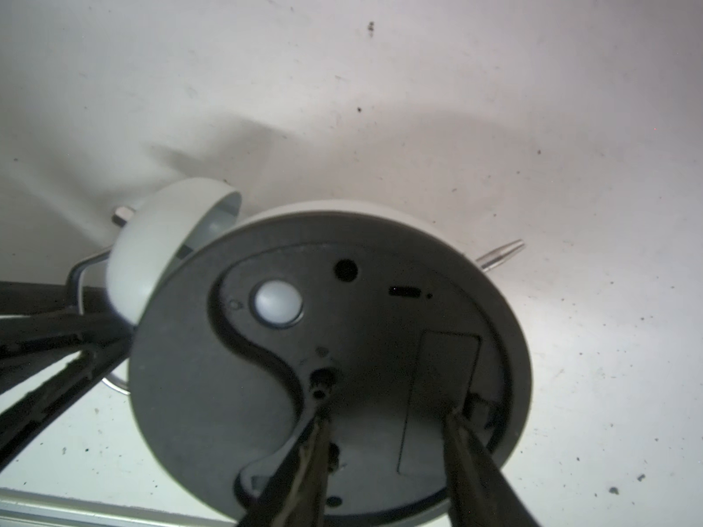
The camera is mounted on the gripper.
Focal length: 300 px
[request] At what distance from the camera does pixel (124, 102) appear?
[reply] The camera is separated from pixel (124, 102) by 0.097m.
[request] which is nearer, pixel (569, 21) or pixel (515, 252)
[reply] Of pixel (515, 252) and pixel (569, 21), the one nearer the lens is pixel (569, 21).
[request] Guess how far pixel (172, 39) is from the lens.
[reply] Pixel (172, 39) appears at a camera distance of 0.090m.
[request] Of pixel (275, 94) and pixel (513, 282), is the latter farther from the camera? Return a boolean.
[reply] True
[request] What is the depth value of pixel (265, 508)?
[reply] Relative to the camera, pixel (265, 508) sits at a depth of 0.064m.
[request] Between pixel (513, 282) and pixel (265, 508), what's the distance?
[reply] Taking depth into account, pixel (513, 282) and pixel (265, 508) are 0.109m apart.
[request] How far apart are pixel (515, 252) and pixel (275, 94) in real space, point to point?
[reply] The vector from pixel (515, 252) to pixel (275, 94) has a length of 0.100m.
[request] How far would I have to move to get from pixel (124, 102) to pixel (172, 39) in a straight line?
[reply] The distance of pixel (124, 102) from pixel (172, 39) is about 0.024m.
